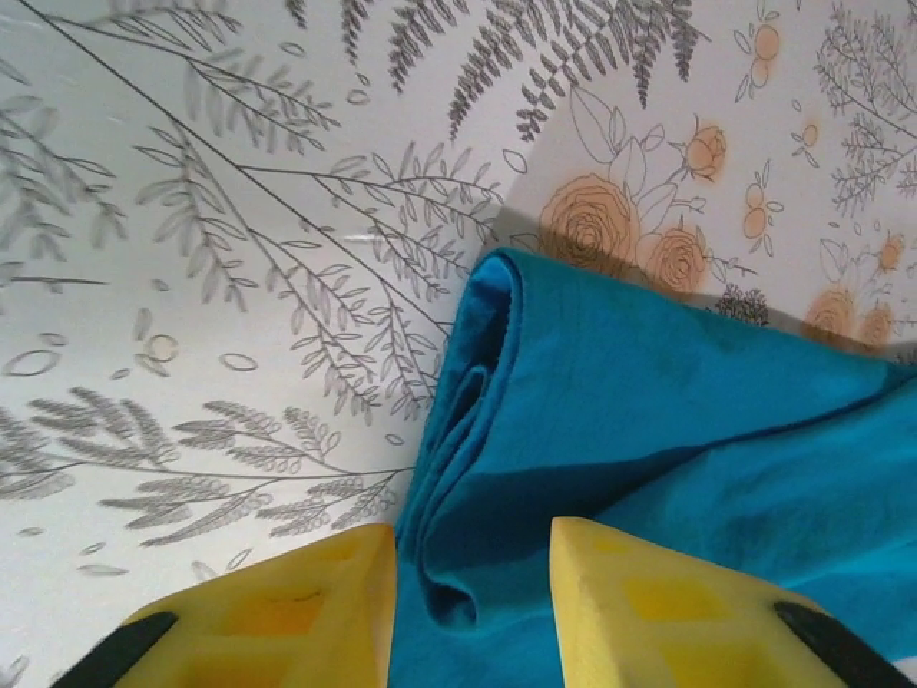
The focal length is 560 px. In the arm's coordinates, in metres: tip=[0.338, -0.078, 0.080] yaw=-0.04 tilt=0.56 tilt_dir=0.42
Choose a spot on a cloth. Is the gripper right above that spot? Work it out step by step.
Cloth: at (740, 445)
Where the gripper would land: (352, 431)
Offset right in the picture ≈ 0.137 m
Offset up in the picture ≈ -0.028 m
Picture right, in the arm's axes = (cos(yaw), sin(yaw)) = (cos(-0.04), sin(-0.04)) = (0.999, -0.040)
Picture up, in the arm's axes = (-sin(yaw), cos(yaw)) = (0.040, 0.999)
Move = offset right · picture right + offset up · picture up = 0.137 · (0.999, -0.040) + (-0.028) · (0.040, 0.999) = (0.136, -0.033) m
New position = tip + move = (0.338, -0.078) + (0.136, -0.033) = (0.474, -0.111) m
Length of the move = √(0.136² + (-0.033)²) = 0.140 m
Lined up (within 0.02 m)? 0.140 ≥ 0.02, so no
